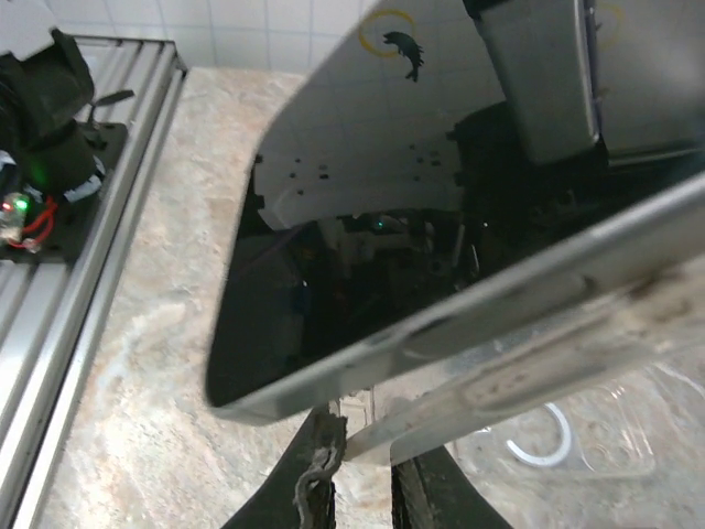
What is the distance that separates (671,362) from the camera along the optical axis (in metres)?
0.38

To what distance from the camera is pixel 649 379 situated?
36.9cm

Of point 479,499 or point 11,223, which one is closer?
point 479,499

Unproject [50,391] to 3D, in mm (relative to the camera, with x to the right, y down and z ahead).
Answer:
(-225, 93, 312)

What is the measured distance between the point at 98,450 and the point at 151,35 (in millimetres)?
580

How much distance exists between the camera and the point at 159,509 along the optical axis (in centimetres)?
27.2

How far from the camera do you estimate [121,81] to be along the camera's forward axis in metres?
0.56

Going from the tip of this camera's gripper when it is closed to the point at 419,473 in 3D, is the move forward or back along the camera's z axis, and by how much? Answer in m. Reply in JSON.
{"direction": "back", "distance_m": 0.031}

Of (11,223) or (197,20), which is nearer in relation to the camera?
(11,223)

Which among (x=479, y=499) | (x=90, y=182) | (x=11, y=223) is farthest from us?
(x=90, y=182)

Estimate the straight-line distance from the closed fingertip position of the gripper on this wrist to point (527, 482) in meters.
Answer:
0.27

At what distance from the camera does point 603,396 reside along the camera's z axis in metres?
0.35

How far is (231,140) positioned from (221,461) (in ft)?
1.18

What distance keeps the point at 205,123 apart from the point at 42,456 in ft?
1.26

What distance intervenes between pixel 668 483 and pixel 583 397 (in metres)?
0.08

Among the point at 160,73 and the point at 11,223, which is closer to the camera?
the point at 11,223

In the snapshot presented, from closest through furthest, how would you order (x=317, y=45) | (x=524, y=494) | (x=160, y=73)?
(x=524, y=494) < (x=160, y=73) < (x=317, y=45)

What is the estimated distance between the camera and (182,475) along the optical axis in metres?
0.29

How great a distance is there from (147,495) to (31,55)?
0.33 meters

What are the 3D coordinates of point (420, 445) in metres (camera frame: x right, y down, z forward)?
(0.010, 0.029, 0.070)

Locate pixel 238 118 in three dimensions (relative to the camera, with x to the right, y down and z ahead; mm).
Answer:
(-148, -183, 537)

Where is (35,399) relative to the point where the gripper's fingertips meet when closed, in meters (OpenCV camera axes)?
(-0.232, 0.062, 0.210)

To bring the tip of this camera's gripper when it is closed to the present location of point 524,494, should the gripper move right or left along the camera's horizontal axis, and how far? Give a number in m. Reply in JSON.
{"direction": "right", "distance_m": 0.117}

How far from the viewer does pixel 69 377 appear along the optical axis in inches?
12.50

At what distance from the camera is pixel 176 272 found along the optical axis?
1.266 ft

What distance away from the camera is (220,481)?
0.29 meters

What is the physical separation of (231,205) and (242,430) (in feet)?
0.76
